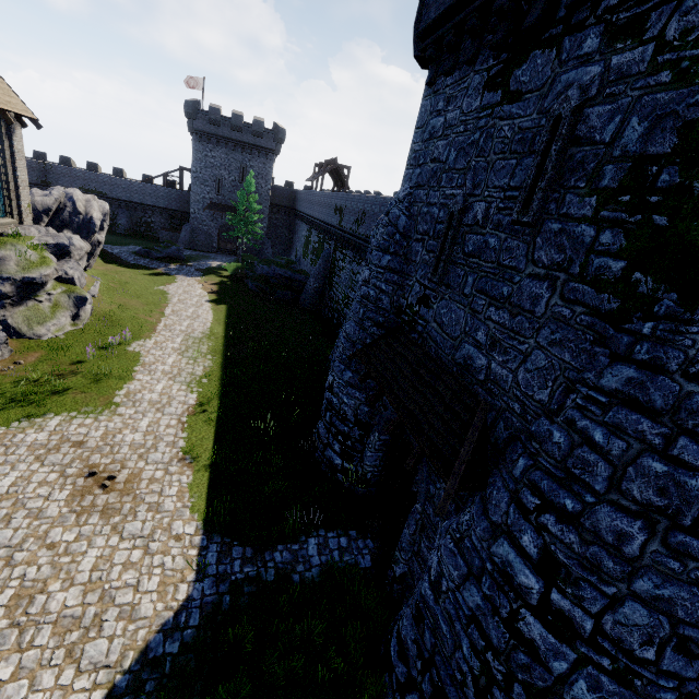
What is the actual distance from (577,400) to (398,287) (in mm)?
6765

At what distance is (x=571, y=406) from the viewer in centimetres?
516

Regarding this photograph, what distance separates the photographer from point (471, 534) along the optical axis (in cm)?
622

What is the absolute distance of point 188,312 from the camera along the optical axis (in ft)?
81.1

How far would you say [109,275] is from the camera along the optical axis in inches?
1033

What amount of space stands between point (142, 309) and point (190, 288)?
7.78 meters

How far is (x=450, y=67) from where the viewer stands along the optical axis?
8953mm

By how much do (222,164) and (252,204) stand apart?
997cm

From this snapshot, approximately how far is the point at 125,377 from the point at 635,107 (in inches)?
720

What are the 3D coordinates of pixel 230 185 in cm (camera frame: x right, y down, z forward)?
(-1561, -2165, 4603)

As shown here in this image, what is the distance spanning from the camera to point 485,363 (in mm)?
7074

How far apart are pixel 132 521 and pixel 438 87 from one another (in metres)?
14.6

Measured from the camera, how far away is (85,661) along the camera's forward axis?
680 cm

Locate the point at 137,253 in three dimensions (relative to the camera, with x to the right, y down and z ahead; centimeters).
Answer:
(-2192, -986, 3606)

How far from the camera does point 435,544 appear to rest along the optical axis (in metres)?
7.70

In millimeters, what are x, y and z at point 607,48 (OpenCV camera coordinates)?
(3831, -4463, 5184)

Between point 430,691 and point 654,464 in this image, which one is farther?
point 430,691

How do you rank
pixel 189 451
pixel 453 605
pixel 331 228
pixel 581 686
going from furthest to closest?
pixel 331 228, pixel 189 451, pixel 453 605, pixel 581 686

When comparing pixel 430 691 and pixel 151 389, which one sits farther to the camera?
pixel 151 389

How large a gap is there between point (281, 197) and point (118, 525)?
4917 cm

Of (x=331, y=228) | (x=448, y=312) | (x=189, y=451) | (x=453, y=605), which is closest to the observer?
(x=453, y=605)

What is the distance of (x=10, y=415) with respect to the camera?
12.1m

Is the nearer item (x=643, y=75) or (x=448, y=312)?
(x=643, y=75)
